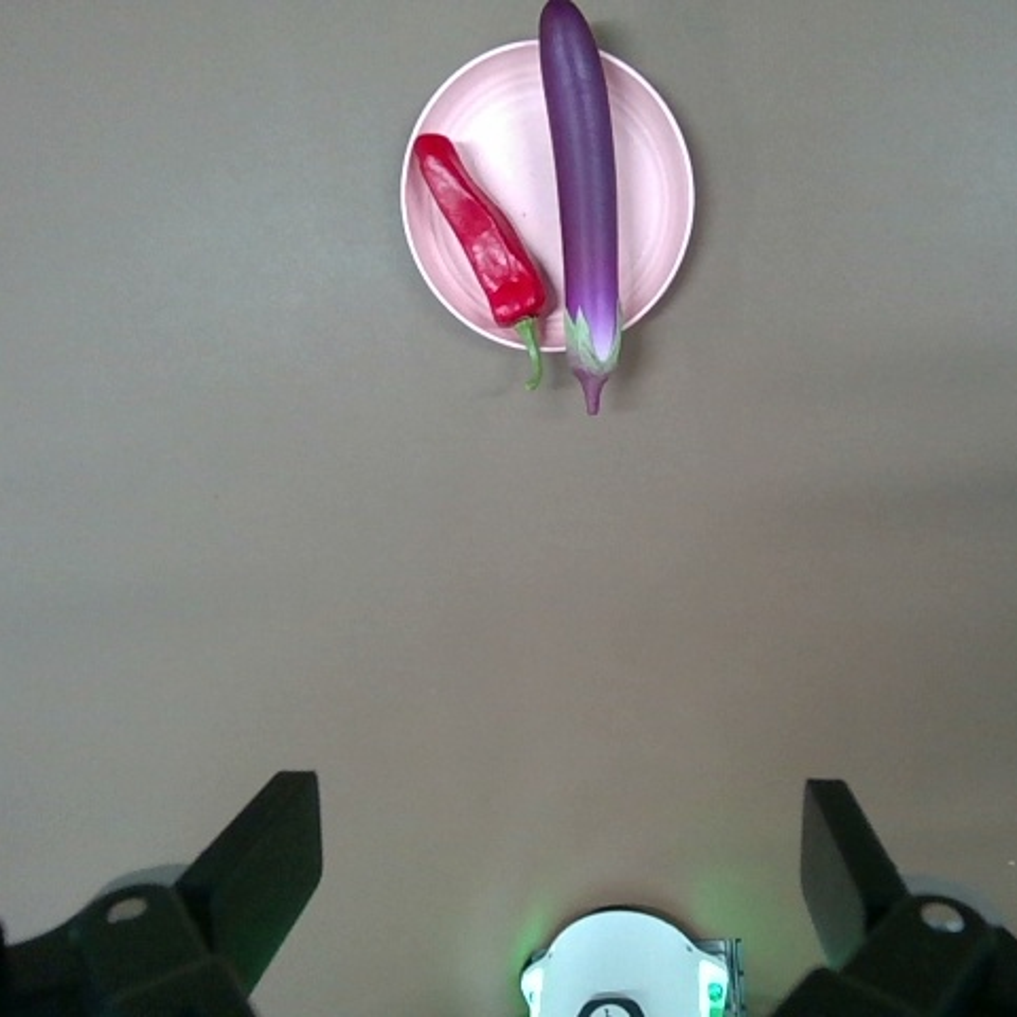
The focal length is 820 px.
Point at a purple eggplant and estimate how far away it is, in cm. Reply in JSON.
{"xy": [573, 64], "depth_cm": 49.6}
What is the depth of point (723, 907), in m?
0.727
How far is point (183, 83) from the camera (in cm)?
56.6
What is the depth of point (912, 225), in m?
0.565
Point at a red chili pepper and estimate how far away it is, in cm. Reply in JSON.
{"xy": [507, 274], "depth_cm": 54.4}
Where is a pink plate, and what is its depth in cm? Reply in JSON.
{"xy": [488, 106], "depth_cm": 55.2}
